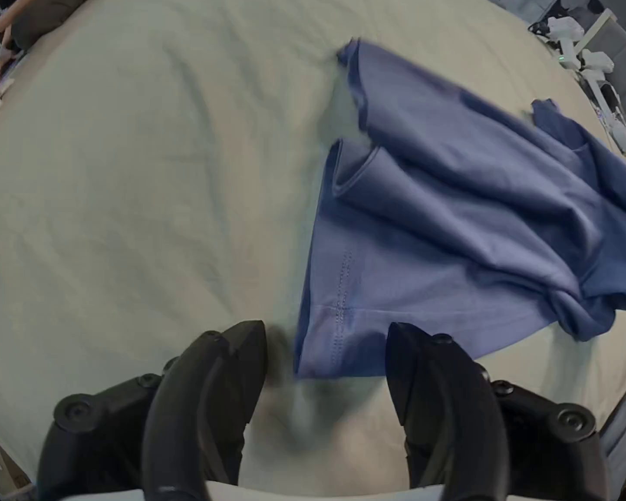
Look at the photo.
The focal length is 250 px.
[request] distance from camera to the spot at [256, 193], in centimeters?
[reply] 12
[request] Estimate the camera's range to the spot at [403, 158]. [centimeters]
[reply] 14
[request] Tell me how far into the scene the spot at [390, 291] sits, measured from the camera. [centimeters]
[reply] 13
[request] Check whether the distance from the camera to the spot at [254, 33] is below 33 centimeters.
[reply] yes
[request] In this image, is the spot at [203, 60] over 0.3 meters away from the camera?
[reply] no
